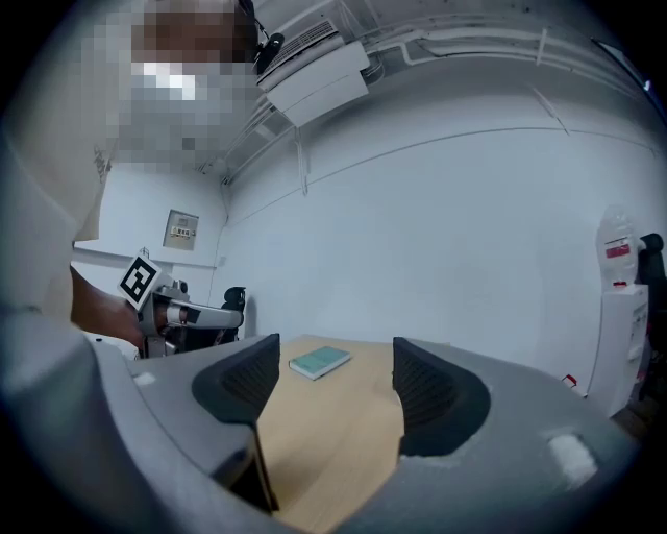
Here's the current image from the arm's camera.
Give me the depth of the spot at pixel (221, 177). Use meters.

Looks like 2.16 m.

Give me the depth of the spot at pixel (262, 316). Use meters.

Looks like 1.54 m.

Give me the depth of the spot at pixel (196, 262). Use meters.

Looks like 1.83 m.

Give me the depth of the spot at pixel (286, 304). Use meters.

Looks like 1.37 m.

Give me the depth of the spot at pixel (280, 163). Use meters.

Looks like 1.71 m.

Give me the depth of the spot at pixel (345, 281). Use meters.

Looks like 1.10 m.

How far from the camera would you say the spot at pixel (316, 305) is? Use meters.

Approximately 1.21 m.

